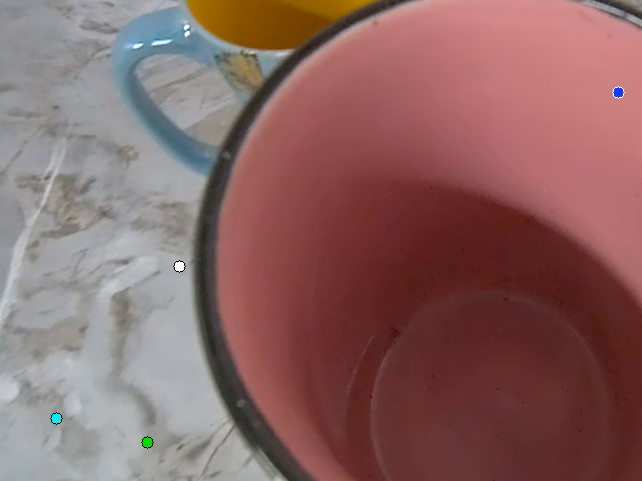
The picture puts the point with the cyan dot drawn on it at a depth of 0.324 m.
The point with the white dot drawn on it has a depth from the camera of 0.341 m.
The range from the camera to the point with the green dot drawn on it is 0.304 m.
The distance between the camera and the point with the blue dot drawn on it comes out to 0.092 m.
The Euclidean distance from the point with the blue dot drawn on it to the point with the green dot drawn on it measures 0.268 m.
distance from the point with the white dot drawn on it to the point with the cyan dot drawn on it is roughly 0.083 m
